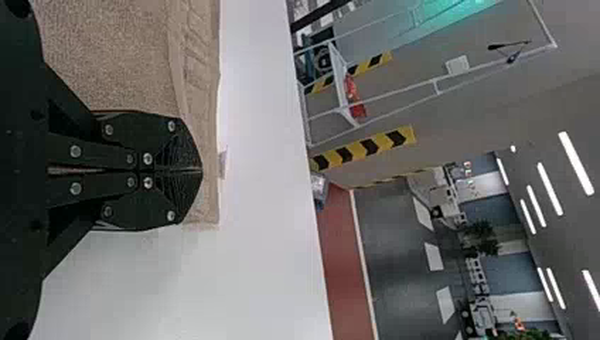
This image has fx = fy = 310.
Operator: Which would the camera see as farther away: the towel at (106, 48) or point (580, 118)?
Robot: point (580, 118)
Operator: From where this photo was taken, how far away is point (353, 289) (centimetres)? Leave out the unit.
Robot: 246.7
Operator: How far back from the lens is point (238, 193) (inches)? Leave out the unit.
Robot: 11.5
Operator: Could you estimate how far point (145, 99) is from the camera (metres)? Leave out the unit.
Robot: 0.225
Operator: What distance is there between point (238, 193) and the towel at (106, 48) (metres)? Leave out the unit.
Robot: 0.153
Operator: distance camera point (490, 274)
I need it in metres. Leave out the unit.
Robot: 11.328
